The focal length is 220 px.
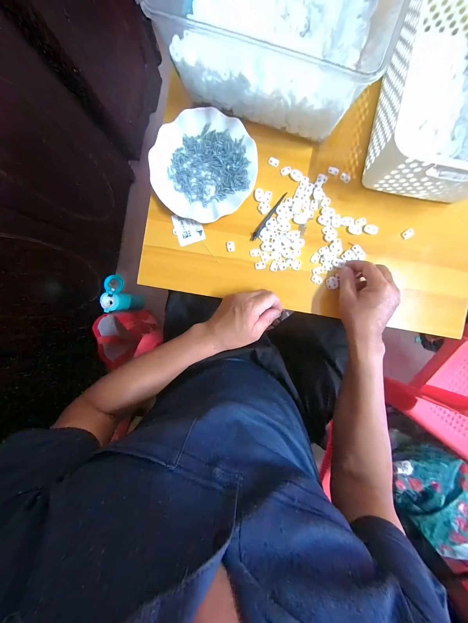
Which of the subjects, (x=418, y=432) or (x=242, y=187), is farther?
(x=418, y=432)

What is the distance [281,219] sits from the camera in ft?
1.29

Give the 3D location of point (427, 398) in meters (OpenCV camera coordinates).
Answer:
(0.471, 0.213, 0.534)

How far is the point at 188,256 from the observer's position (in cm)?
39.7

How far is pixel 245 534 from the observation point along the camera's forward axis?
0.558 ft

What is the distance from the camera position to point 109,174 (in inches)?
28.36

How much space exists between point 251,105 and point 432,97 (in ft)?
1.00

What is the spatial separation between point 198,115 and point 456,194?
440mm

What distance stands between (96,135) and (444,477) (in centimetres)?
138.5

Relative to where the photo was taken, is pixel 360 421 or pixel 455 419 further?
pixel 455 419

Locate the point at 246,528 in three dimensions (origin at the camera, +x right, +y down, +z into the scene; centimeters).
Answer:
(1.0, 17.2, 17.3)

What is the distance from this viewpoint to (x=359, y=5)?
1.120 feet

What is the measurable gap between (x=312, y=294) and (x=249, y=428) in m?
0.25

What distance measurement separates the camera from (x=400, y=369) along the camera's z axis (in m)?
0.90

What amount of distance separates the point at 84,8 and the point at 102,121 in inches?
7.88

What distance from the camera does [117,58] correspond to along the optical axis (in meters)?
0.57

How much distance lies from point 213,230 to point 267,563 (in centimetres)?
41.6

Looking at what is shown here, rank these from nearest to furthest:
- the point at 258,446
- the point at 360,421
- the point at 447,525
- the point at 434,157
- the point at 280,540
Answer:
1. the point at 280,540
2. the point at 258,446
3. the point at 360,421
4. the point at 434,157
5. the point at 447,525

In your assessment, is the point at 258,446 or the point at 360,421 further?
the point at 360,421

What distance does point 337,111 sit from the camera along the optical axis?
1.020 ft

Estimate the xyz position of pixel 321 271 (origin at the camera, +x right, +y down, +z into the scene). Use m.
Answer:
(0.159, -0.072, 0.395)

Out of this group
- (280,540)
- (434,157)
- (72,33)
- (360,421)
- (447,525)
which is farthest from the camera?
(447,525)

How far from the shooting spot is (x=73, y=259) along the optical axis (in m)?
0.68
